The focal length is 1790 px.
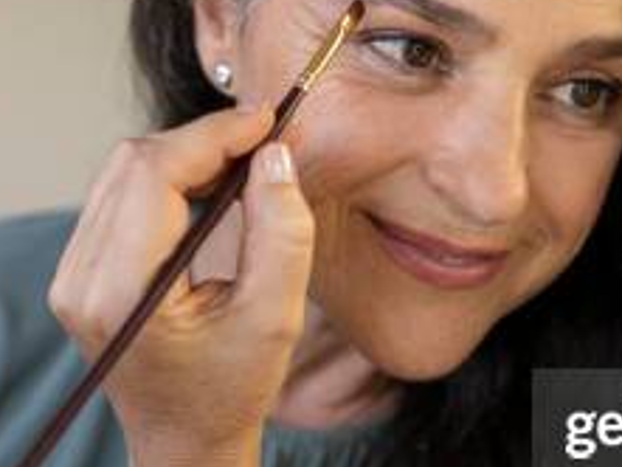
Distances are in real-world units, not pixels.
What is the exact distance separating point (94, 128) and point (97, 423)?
143 centimetres

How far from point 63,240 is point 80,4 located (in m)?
1.29

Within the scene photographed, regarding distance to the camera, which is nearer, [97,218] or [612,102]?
[97,218]

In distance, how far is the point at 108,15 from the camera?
2.26m

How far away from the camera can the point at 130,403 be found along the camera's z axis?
0.51 m

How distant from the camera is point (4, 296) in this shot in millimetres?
962

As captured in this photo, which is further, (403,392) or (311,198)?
(403,392)

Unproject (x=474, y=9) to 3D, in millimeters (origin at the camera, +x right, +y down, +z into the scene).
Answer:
(62, -84, 674)

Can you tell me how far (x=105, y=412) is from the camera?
2.90ft

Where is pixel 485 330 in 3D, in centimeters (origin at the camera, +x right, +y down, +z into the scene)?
(8, 4, 78)

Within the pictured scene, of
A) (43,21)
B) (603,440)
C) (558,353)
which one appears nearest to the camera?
(603,440)

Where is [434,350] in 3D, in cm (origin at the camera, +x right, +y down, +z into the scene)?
(5, 5, 77)

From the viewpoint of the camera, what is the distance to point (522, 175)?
68 cm

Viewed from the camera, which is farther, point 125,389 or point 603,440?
point 125,389

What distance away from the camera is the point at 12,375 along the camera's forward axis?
938 mm

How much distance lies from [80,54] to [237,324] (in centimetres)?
181

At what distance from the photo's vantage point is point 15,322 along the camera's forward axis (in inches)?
37.5

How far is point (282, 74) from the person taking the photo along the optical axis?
2.50ft

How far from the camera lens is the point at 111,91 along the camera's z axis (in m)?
2.28

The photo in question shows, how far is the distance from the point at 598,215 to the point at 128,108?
0.72m

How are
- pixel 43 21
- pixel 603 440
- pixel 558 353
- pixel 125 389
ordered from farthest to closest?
pixel 43 21
pixel 558 353
pixel 125 389
pixel 603 440

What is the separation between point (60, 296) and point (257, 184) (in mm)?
63

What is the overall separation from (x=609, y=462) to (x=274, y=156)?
0.71ft
